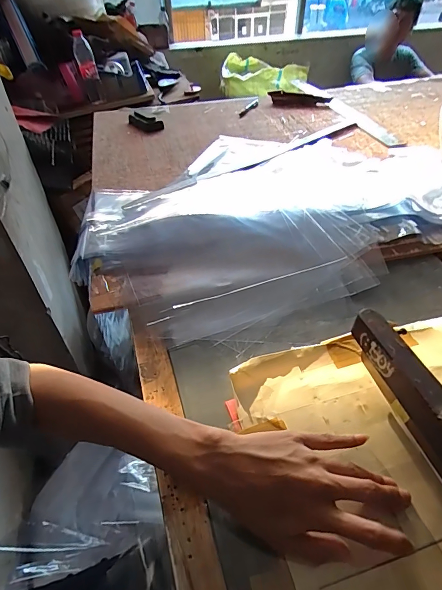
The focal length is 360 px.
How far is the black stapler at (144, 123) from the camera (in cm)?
88.0
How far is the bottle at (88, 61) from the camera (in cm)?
131.1
